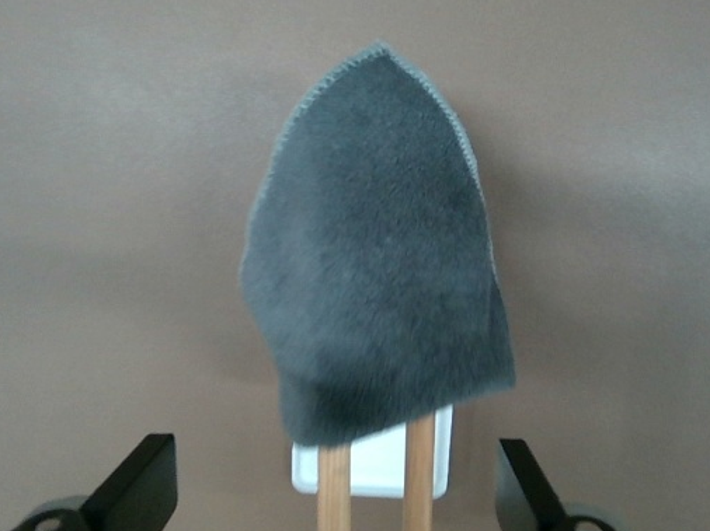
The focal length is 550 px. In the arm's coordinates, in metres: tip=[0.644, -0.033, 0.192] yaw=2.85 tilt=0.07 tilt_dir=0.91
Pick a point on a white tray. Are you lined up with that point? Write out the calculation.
White tray: at (378, 454)
Going straight down, the gripper lands at: (347, 414)
Offset right in the picture ≈ 0.008 m
Offset up in the picture ≈ -0.089 m
Picture right, in the arm's axes = (cos(yaw), sin(yaw)) = (cos(2.85), sin(2.85)) = (-0.958, 0.287)
Picture up, in the arm's axes = (-sin(yaw), cos(yaw)) = (-0.287, -0.958)
Move = offset right × picture right + offset up × picture up = 0.008 × (-0.958, 0.287) + (-0.089) × (-0.287, -0.958) = (0.018, 0.088) m
Goal = tip + move = (0.644, -0.033) + (0.018, 0.088) = (0.662, 0.055) m
Distance to move = √(0.018² + 0.088²) = 0.090 m
Lined up (within 0.02 m)? 0.090 ≥ 0.02, so no
